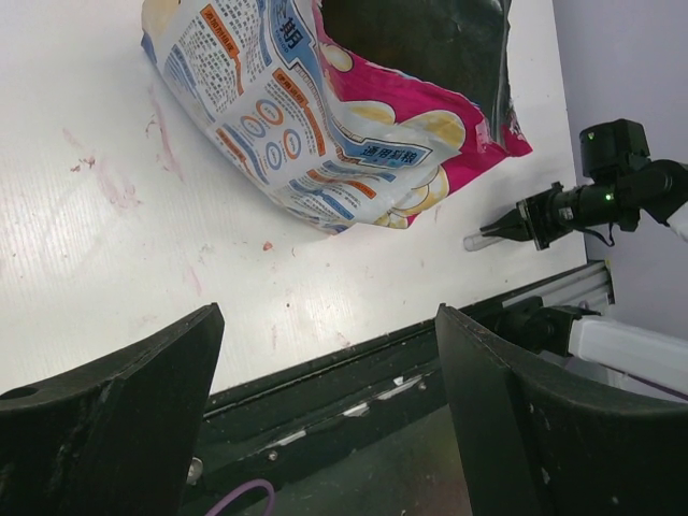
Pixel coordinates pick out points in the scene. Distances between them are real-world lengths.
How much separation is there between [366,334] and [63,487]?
53.6 centimetres

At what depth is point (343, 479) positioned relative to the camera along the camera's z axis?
577 mm

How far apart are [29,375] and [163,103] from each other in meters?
0.318

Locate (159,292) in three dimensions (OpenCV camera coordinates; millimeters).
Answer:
(-211, 33, 471)

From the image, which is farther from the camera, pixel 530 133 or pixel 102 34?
pixel 530 133

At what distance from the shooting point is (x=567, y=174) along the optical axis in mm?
788

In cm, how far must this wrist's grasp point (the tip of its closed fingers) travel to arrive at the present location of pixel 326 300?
41.8

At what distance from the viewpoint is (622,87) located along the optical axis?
0.728 m

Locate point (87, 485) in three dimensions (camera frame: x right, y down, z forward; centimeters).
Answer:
(-4.5, 3.9, 7.3)

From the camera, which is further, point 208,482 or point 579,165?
point 579,165

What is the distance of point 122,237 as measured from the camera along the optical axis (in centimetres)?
45.4

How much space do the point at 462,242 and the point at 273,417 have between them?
0.386 m

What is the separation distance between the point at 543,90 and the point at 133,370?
848mm

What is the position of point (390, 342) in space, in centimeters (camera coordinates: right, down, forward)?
(6.4, 11.5, 61.3)

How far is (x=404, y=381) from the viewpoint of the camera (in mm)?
623

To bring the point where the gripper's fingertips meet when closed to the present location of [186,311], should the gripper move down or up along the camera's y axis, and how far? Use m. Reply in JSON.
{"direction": "down", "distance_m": 0.037}

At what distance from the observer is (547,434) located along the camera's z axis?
0.072 metres

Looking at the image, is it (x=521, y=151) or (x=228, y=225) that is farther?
(x=228, y=225)

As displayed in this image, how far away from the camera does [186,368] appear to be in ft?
0.384

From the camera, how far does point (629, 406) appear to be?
0.065 meters

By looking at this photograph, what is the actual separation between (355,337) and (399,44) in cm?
40.6

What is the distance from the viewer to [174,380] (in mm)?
109

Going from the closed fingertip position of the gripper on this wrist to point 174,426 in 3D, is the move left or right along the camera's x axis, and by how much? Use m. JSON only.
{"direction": "left", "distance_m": 0.039}

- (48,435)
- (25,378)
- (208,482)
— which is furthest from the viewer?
(208,482)

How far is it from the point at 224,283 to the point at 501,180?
48.6 centimetres

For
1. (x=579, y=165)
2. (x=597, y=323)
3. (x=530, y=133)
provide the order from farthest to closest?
1. (x=579, y=165)
2. (x=530, y=133)
3. (x=597, y=323)

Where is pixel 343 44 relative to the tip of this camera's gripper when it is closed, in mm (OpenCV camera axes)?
(4, -146, 94)
